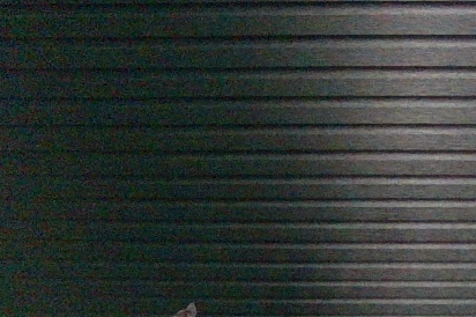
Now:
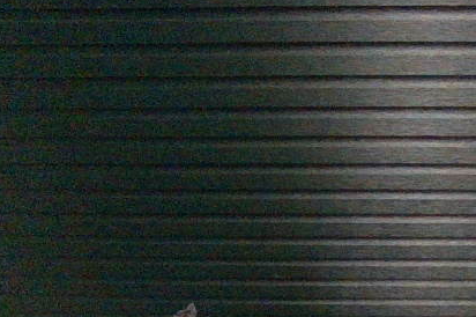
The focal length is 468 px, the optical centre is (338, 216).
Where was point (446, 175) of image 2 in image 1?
[439, 161]
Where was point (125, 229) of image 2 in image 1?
[133, 215]
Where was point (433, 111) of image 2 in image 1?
[427, 101]
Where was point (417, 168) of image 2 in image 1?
[412, 155]
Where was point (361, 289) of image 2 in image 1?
[358, 272]
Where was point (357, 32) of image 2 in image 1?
[355, 26]
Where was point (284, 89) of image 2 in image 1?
[286, 80]
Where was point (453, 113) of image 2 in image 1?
[445, 103]
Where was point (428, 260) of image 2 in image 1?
[422, 244]
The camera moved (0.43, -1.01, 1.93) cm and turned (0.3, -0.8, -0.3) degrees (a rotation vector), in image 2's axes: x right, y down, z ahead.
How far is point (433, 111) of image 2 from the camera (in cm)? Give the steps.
Same point in image 1: (427, 101)
Lens distortion: small
Without the rotation = (427, 101) rotated by (-0.3, 0.8, 0.3) degrees = (434, 104)
Disparity in y = 104 - 111 = -7 px, too small to triangulate
Estimated depth ≈ 33.7 cm
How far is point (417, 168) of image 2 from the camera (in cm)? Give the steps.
Same point in image 1: (412, 155)
Lens distortion: small
Without the rotation = (412, 155) rotated by (-0.3, 0.8, 0.3) degrees = (419, 158)
Disparity in y = 158 - 168 = -10 px
Pixels from centre = 158 - 216 = -58 px
Depth = (focal length × move down - pixels from centre × move ahead) / disparity = (468 × (-1.01) - (-58) × 1.93) / (-10) = (-472.68 - (-111.94)) / (-10) = -360.74 / (-10) = 36.1 cm
